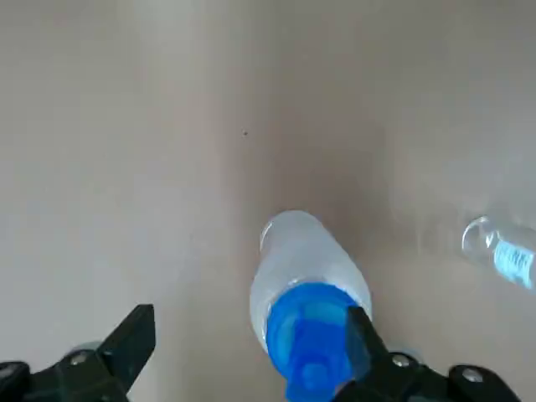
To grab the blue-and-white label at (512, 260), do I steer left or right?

right

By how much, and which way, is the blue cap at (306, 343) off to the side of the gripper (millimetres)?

27 millimetres right

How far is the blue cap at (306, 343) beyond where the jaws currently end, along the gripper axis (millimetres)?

approx. 6 millimetres

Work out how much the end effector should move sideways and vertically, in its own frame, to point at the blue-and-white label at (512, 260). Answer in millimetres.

259 millimetres right, 29 millimetres down

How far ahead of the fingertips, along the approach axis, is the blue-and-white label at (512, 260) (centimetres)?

approx. 18 centimetres

